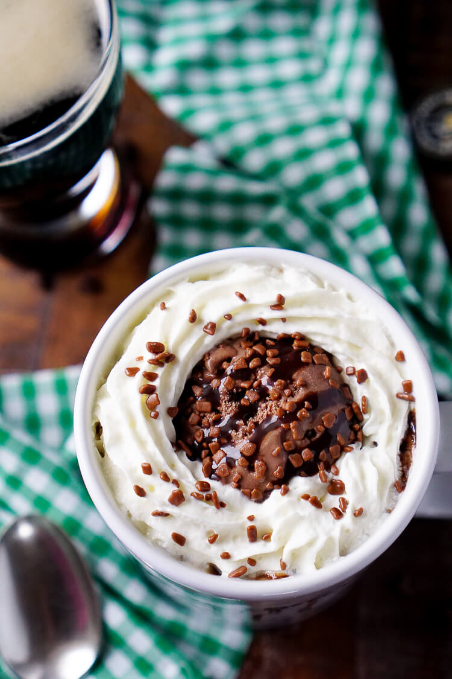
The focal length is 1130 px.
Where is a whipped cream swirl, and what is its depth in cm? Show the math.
Location: (279, 512)
Endpoints: (217, 572), (285, 265)
Size in the image = √((285 − 217)² + (572 − 265)²) = 314 px
Actual size ≈ 7.4 cm
Depth = focal length × actual size ÷ size in the image = 1130 × 7.4 ÷ 314 = 26.6 cm
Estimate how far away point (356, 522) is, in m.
0.261
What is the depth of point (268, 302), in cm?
27.5
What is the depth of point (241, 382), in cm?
27.0
